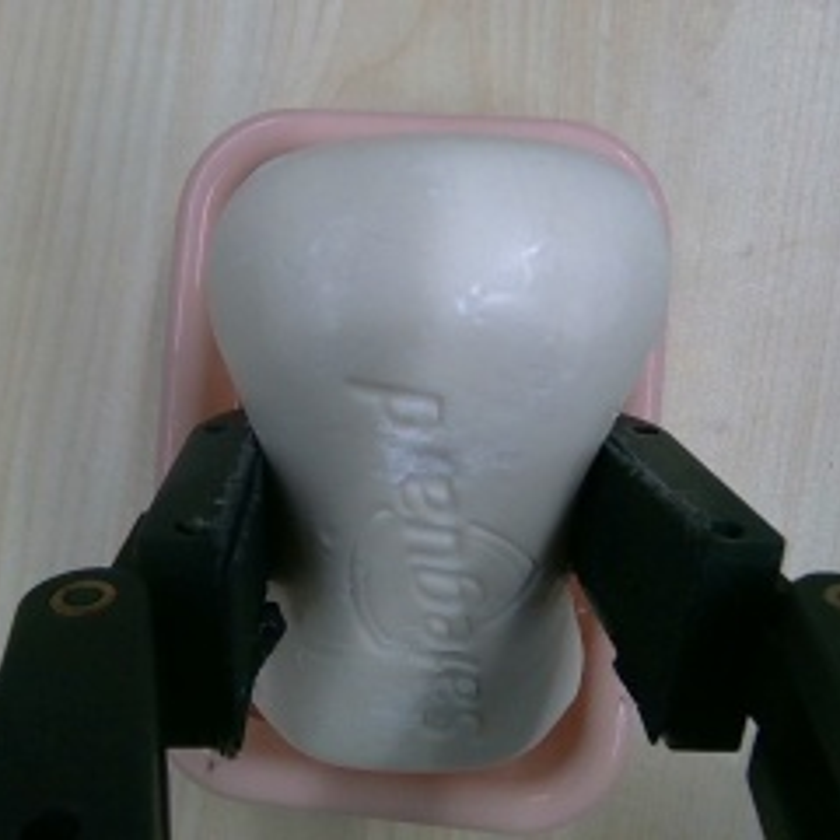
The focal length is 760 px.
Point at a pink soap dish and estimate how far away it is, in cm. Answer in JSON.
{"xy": [530, 796], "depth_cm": 12.8}
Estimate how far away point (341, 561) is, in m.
0.09
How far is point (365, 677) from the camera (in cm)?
9.0
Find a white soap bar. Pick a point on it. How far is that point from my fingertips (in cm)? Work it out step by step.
Where the fingertips would meet: pixel (422, 470), depth ≈ 11.4 cm
White soap bar: pixel (435, 271), depth ≈ 7.3 cm
Ahead = object depth − fingertip depth = 7.3 − 11.4 = -4.1 cm
Right of the fingertips ≈ -0.2 cm
Down from the fingertips ≈ -2.2 cm
Distance = √(ahead² + right² + down²) = √((-4.1)² + (-0.2)² + (-2.2)²) = 4.7 cm
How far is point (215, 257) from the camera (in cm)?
8.5
